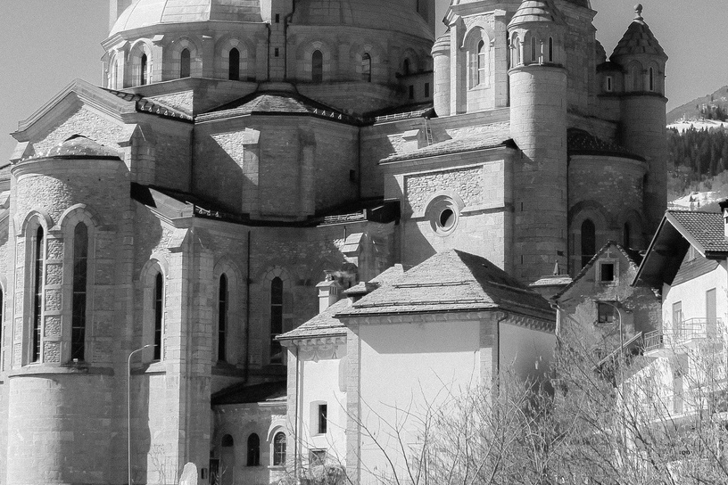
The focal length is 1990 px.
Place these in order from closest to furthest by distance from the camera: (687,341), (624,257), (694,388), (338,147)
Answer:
1. (694,388)
2. (687,341)
3. (624,257)
4. (338,147)

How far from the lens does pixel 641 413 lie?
35.1m

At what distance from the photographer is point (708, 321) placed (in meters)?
49.1

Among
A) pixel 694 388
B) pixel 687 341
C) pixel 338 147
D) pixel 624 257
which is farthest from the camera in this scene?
pixel 338 147

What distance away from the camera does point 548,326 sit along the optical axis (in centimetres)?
5465

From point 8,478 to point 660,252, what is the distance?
26.1 m

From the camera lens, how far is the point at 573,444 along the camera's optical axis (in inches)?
1495

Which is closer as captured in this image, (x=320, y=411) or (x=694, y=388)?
(x=694, y=388)

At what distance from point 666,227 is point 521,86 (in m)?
15.5

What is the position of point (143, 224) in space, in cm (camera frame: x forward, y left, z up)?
(7120, 786, 66)

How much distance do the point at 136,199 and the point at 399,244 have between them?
375 inches

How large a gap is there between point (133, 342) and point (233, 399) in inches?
168

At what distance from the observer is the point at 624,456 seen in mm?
31253

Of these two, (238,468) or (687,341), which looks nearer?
(687,341)

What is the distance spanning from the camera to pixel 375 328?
52.6m

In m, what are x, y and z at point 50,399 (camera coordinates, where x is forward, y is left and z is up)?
(69.31, 10.81, -5.42)

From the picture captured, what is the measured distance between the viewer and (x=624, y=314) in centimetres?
5819

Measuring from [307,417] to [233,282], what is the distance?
10.2 metres

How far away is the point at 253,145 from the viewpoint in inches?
2912

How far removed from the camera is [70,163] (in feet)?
232

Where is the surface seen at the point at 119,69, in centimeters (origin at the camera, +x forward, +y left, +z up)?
(7969, 976, 691)

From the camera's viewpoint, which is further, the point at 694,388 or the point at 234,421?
the point at 234,421

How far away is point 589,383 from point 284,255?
31548mm
